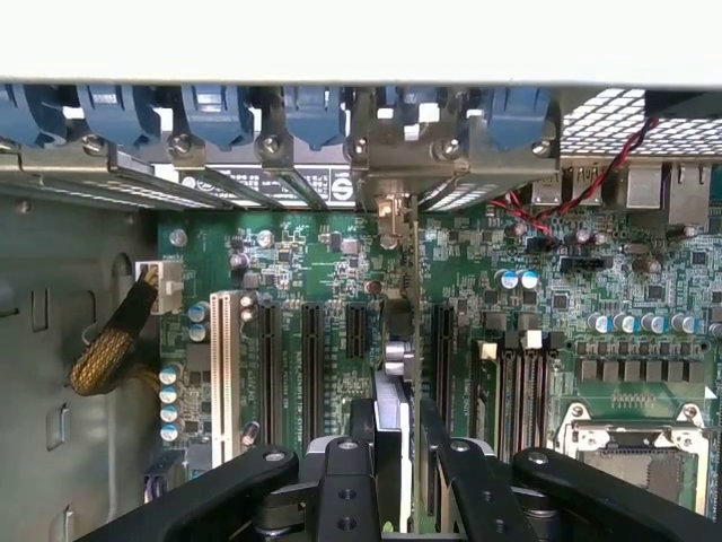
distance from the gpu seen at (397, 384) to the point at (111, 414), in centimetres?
12.6 cm

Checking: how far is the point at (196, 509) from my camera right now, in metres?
0.080 m

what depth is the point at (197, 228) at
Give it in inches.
8.3 in

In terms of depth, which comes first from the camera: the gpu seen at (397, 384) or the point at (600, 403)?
The gpu seen at (397, 384)

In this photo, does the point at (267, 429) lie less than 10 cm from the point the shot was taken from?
Nope

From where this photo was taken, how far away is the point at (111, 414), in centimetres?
18.7 cm

